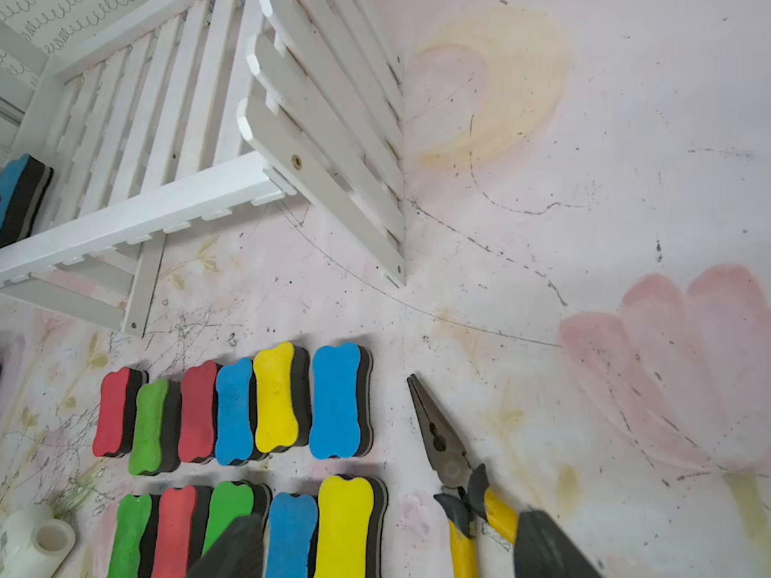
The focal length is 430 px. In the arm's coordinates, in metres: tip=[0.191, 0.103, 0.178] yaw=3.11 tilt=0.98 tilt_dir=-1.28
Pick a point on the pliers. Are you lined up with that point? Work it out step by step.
Pliers: at (469, 497)
Going straight down, the gripper lands at: (520, 522)
Offset right in the picture ≈ -0.023 m
Offset up in the picture ≈ 0.011 m
Picture right, in the arm's axes = (cos(yaw), sin(yaw)) = (cos(3.11), sin(3.11)) = (-1.000, 0.032)
Picture up, in the arm's axes = (-sin(yaw), cos(yaw)) = (-0.032, -1.000)
Move = offset right · picture right + offset up · picture up = -0.023 · (-1.000, 0.032) + 0.011 · (-0.032, -1.000) = (0.023, -0.012) m
Goal = tip + move = (0.191, 0.103) + (0.023, -0.012) = (0.214, 0.091) m
Distance to move = √(0.023² + (-0.012)²) = 0.026 m
Lined up (within 0.02 m)? 0.026 ≥ 0.02, so no
